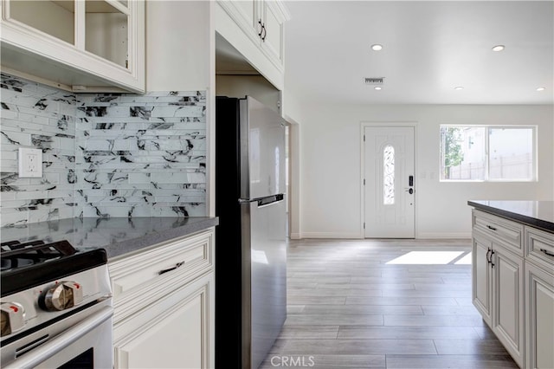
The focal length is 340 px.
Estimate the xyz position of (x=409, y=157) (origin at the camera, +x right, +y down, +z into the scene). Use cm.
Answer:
(242, -50, 620)

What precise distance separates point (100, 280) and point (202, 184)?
785mm

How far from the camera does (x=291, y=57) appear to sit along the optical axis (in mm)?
3803

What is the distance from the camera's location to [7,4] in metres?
0.95

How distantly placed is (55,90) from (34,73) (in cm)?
15

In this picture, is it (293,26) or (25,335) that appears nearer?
(25,335)

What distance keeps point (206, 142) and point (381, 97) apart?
477cm

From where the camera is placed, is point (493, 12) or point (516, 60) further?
point (516, 60)

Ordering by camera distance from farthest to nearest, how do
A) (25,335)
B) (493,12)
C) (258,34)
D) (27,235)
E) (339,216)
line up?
(339,216), (493,12), (258,34), (27,235), (25,335)

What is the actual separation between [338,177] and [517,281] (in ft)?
14.8

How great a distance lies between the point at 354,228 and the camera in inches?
246

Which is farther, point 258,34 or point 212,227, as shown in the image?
point 258,34

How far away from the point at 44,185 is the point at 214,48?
0.91m

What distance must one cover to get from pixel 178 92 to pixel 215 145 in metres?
0.33

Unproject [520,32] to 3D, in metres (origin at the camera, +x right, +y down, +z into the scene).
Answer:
(2.23, -1.39, 3.12)

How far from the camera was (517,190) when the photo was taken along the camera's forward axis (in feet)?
20.1

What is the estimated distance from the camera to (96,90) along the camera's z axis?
59.6 inches

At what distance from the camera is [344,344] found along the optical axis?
7.49 feet

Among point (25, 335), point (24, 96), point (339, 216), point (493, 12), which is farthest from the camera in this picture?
point (339, 216)

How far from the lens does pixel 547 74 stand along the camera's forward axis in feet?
14.2

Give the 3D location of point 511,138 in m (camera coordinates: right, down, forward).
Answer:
(4.30, -0.85, 6.26)

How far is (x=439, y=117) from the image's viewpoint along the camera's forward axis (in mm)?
6184

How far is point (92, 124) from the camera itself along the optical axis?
155cm
